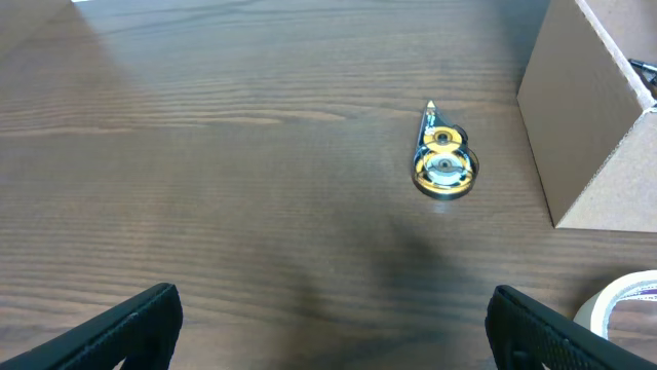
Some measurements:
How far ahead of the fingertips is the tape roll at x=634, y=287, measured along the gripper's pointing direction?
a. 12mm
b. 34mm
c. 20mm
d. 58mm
d. 58mm
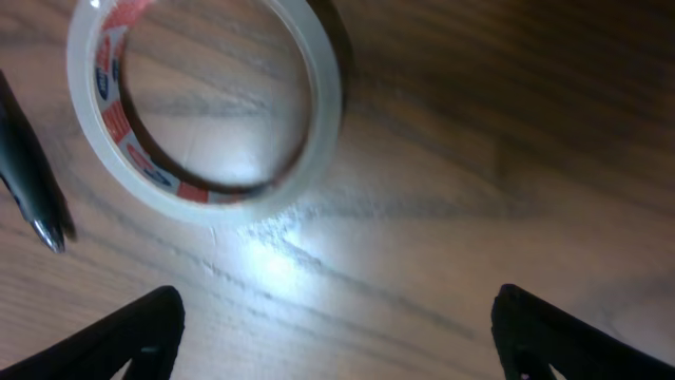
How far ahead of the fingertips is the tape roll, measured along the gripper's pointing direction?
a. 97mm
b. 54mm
b. 54mm
